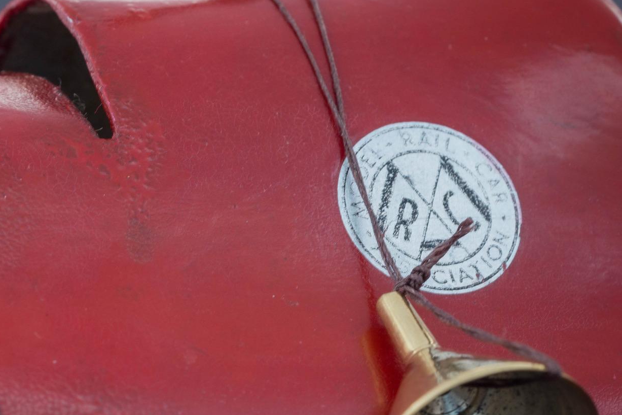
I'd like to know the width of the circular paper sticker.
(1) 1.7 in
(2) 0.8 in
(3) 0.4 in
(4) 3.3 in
(2)
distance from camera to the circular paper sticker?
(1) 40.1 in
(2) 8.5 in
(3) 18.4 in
(2)
